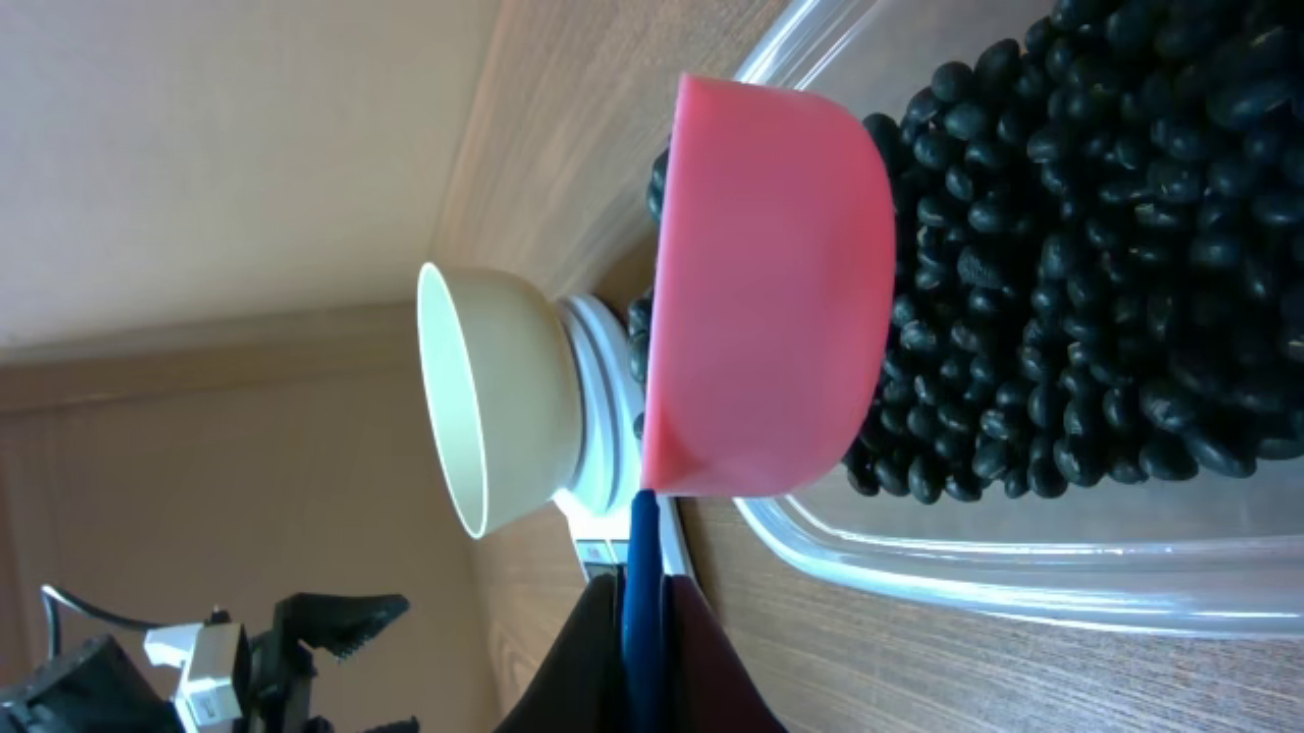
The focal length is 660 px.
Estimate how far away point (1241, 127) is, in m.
0.10
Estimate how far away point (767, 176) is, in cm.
10.2
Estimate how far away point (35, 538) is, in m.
0.92
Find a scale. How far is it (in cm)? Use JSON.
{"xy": [595, 497], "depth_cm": 39.2}
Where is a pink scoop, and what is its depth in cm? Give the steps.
Pixel: (777, 257)
Edges: (656, 282), (889, 303)
Size in the image = √((889 − 656)² + (303 − 282)²) = 234 px
Real size ≈ 3.8 cm
Depth = focal length × real size / size in the image = 660 × 3.8 / 234 = 10.7 cm
